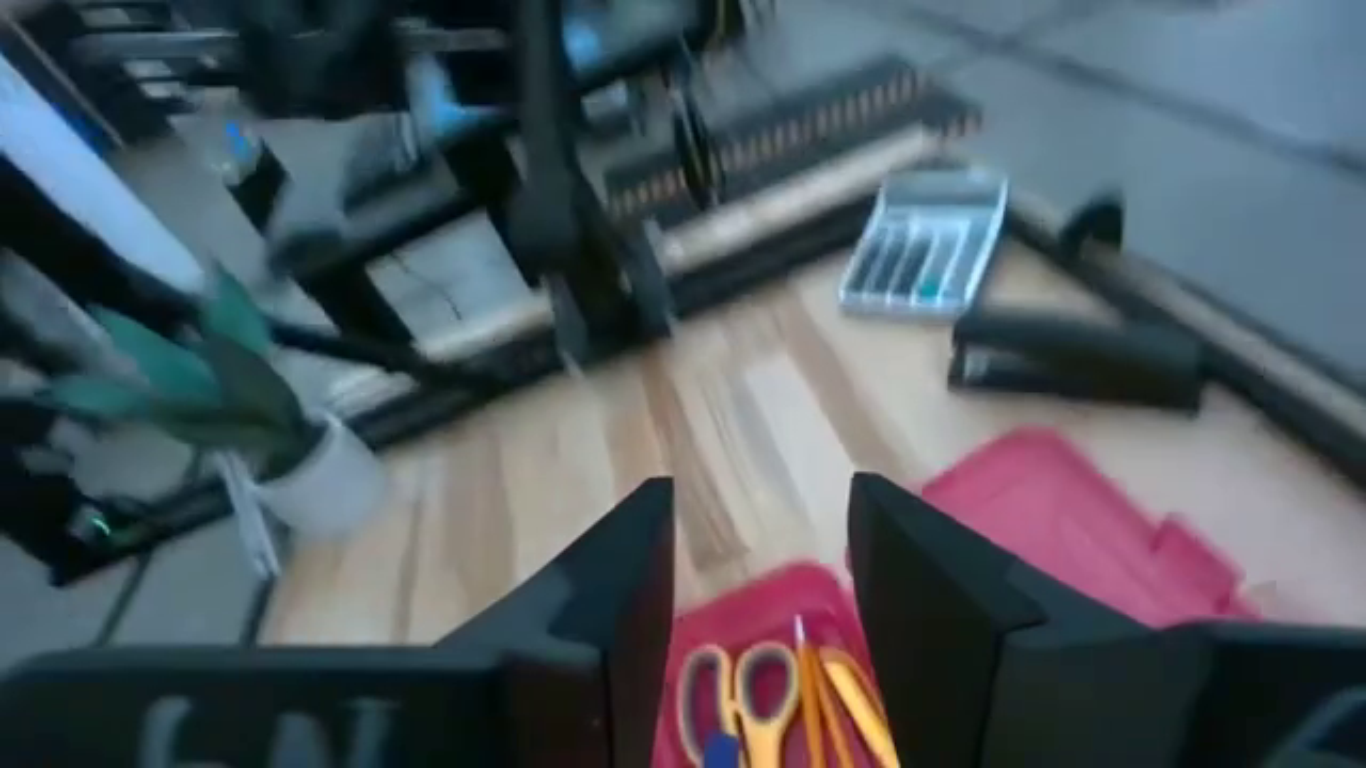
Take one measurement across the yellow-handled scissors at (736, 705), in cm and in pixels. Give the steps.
Physical size ~ 6.8 cm
Edge pixels: (677, 705), (795, 705)
Size in pixels = 795 - 677 = 118 px
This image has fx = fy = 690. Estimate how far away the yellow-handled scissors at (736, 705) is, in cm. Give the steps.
Depth = focal length * physical size / size in pixels = 690 * 6.8 / 118 = 39.8 cm
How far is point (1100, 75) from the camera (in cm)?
237.5
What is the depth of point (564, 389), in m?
0.687
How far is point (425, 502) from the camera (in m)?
0.621
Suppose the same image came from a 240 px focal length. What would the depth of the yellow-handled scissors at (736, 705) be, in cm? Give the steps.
Depth = focal length * physical size / size in pixels = 240 * 6.8 / 118 = 13.8 cm
